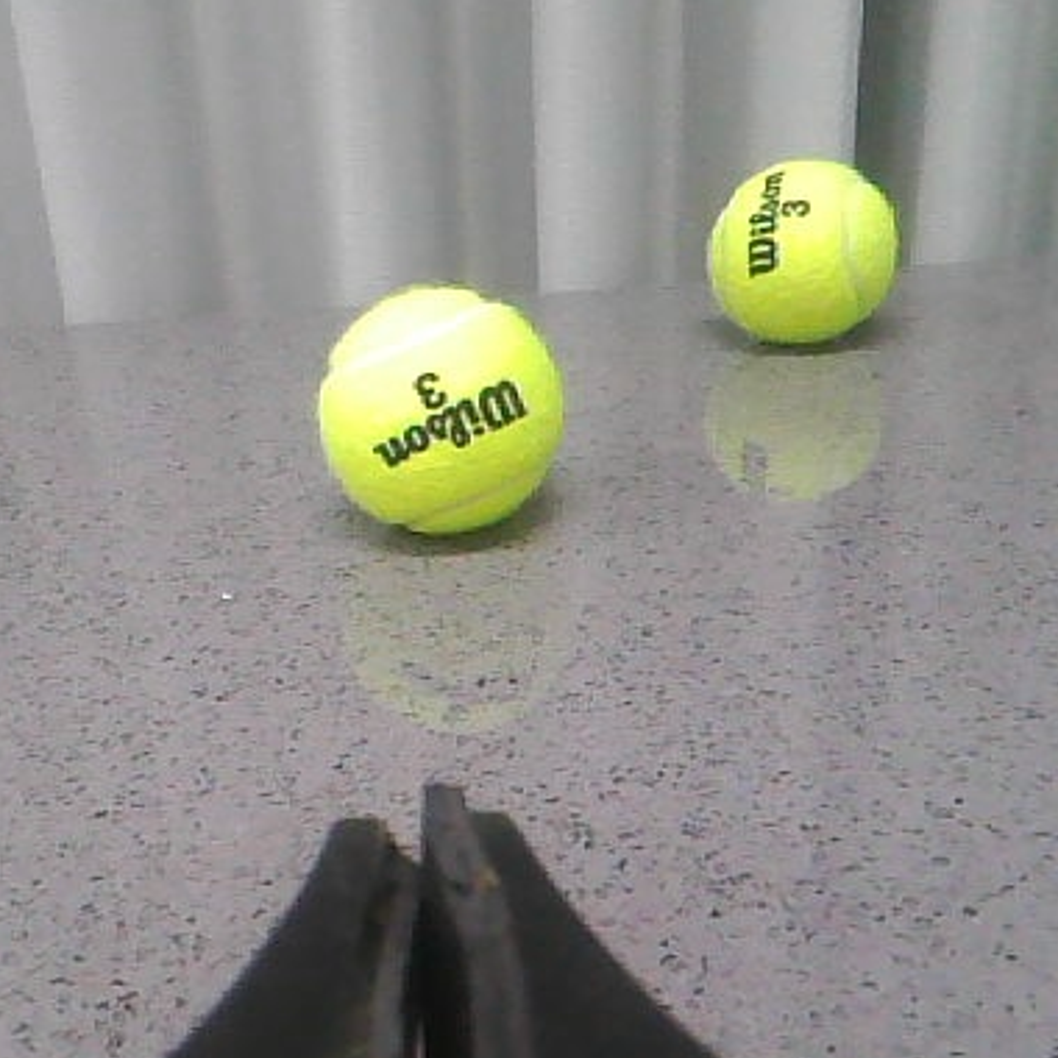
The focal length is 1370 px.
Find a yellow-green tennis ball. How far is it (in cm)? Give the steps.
Location: (441, 393)
Opposite edges: (439, 288), (439, 533)
Size in pixels = 533 - 288 = 245 px
Physical size ≈ 6.4 cm
Distance = focal length · physical size / size in pixels = 1370 · 6.4 / 245 = 35.8 cm
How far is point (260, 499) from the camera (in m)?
0.42
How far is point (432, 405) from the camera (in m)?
0.34
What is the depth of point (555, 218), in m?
0.65
